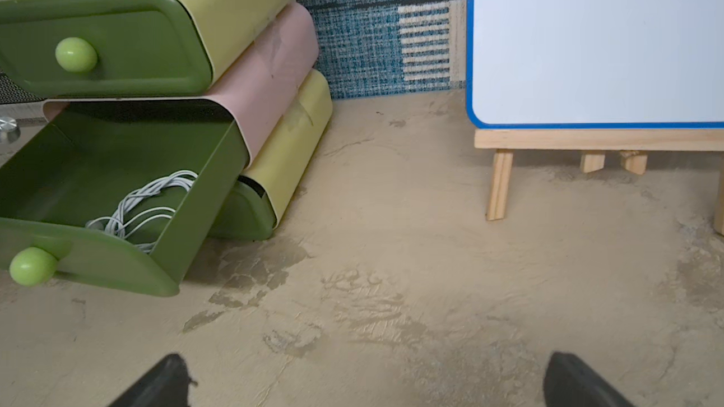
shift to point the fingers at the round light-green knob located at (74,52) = left by 22 cm / up by 3 cm
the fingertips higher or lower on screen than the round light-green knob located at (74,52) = lower
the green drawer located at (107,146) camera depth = 39 cm
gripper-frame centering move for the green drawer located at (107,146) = left by 27 cm / down by 7 cm
